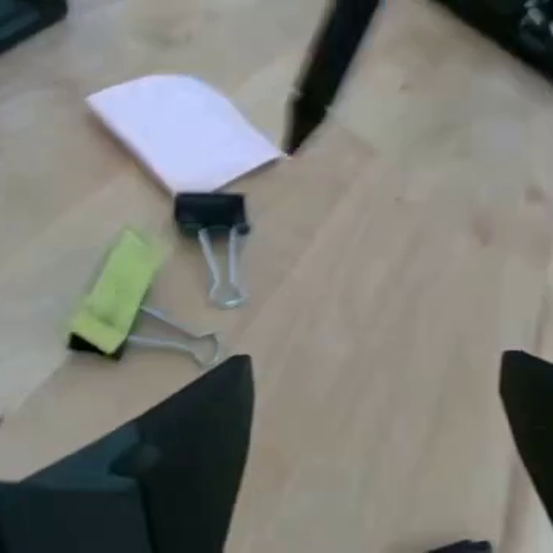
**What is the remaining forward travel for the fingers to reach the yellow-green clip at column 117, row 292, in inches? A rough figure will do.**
It's 3 inches.

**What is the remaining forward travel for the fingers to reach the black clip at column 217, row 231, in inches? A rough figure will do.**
It's 5 inches.

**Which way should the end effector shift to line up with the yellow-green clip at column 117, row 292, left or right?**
Easy: left.

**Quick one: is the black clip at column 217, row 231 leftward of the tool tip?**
yep

